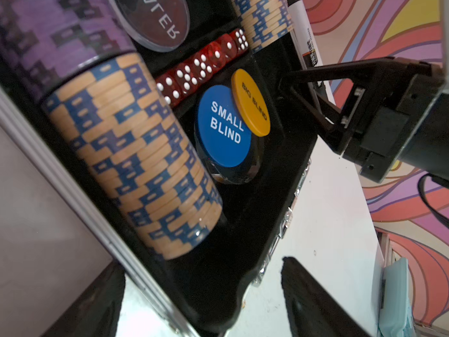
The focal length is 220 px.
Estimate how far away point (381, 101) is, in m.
0.153
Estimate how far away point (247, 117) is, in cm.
14.3
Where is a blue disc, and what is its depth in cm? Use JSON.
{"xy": [224, 127], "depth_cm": 13.4}
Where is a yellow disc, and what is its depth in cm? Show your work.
Pixel: (251, 103)
Endpoints: (236, 71), (264, 135)
Apparent size = sqrt((264 - 236)**2 + (135 - 71)**2) = 70 px
Physical size ~ 4.7 cm
Depth = focal length * physical size / apparent size = 220 * 4.7 / 70 = 14.8 cm
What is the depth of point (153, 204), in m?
0.086
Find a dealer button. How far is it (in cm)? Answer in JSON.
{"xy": [147, 6], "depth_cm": 11.7}
